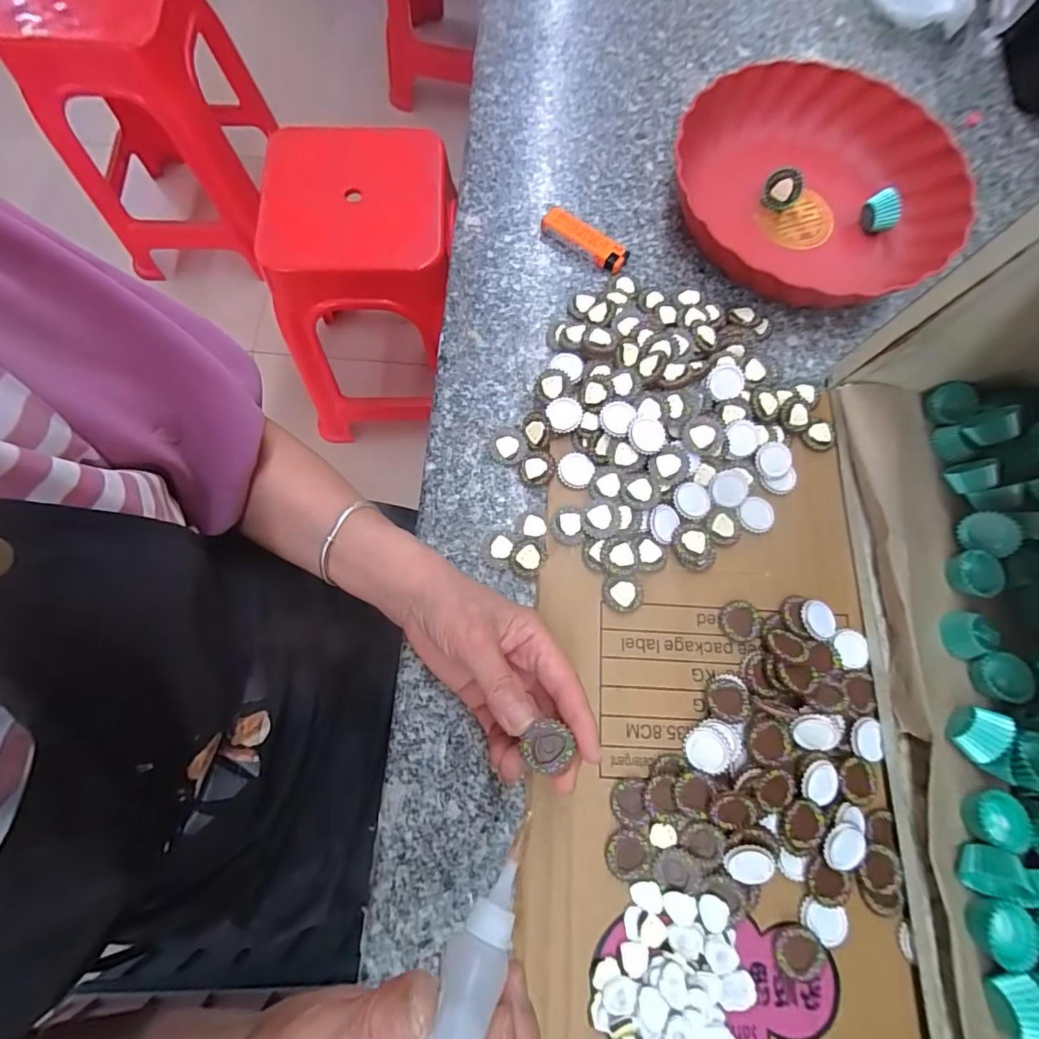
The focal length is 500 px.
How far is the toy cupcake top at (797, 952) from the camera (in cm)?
29.5
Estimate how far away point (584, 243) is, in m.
0.424
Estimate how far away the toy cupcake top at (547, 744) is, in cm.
26.2
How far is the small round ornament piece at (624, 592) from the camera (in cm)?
34.7
